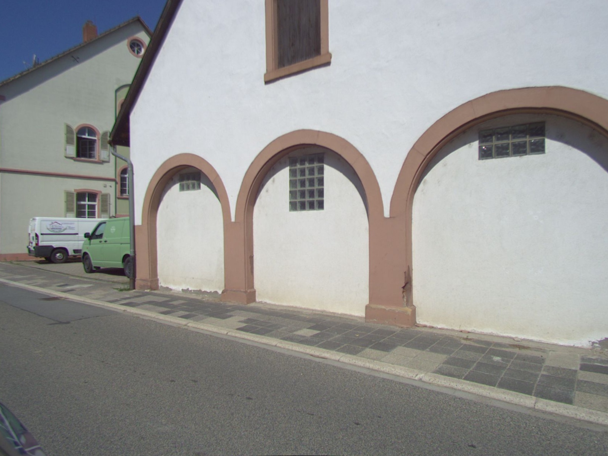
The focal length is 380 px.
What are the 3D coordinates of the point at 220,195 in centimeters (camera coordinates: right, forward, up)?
(-177, 803, 67)

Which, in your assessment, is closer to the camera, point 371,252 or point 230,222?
point 371,252

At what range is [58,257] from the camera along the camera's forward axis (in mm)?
18218

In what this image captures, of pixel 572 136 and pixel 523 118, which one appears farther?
pixel 523 118

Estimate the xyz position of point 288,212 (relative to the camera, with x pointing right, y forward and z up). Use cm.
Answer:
(-30, 730, 29)

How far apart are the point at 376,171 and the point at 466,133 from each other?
1.39m

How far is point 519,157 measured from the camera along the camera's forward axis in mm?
5071

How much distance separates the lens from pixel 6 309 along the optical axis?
762 centimetres

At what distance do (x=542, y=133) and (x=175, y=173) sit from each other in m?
7.56

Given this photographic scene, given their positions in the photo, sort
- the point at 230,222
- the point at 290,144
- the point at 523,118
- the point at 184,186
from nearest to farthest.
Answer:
the point at 523,118 < the point at 290,144 < the point at 230,222 < the point at 184,186

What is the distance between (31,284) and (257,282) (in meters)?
8.62

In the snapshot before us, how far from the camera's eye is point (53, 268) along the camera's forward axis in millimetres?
16112

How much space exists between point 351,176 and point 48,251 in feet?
56.9

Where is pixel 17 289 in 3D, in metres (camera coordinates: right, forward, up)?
(-8.19, 10.82, -1.72)

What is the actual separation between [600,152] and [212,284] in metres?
7.15

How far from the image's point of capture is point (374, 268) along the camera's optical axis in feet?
19.8

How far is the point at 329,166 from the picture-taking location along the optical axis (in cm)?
677

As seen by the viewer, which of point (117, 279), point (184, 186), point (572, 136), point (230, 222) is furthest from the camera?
point (117, 279)

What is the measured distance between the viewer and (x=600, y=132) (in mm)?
4595

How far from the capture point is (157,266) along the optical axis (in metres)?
9.72

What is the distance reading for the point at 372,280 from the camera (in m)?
6.29

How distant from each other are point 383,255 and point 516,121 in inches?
102

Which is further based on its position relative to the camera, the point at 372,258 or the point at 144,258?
the point at 144,258
